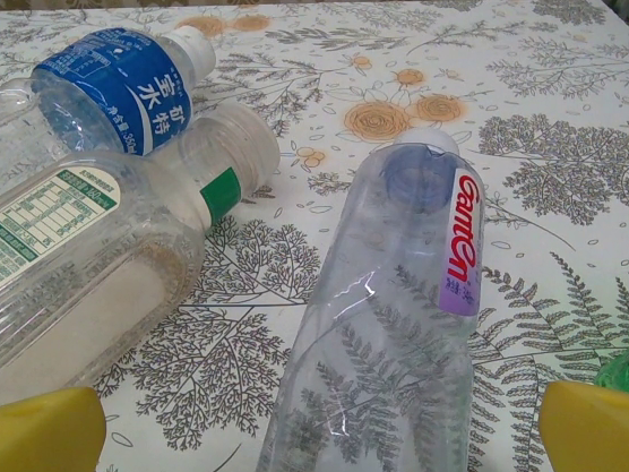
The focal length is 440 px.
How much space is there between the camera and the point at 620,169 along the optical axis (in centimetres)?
23.7

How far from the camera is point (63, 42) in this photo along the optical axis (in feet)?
1.116

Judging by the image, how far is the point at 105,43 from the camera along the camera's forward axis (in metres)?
0.207

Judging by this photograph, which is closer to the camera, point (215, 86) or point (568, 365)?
point (568, 365)

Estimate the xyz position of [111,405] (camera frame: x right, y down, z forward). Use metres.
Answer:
(-0.074, 0.062, 0.160)

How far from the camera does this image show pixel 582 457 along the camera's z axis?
3.16 inches

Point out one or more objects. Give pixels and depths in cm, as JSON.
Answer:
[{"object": "purple label", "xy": [461, 245], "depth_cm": 14.7}, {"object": "blue-labelled bottle", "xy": [110, 88], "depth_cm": 19.7}]

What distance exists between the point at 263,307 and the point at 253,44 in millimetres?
229

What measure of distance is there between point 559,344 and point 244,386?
123 mm

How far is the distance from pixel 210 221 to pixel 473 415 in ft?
0.407

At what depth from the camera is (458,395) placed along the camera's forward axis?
160mm

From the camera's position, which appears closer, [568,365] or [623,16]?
[568,365]

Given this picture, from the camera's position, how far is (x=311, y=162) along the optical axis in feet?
0.802

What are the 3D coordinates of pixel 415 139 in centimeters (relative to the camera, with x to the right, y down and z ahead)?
(4.2, -4.0, 18.4)

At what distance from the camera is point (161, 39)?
22.9cm

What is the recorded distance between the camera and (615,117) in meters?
0.268

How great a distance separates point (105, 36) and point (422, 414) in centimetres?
21.9
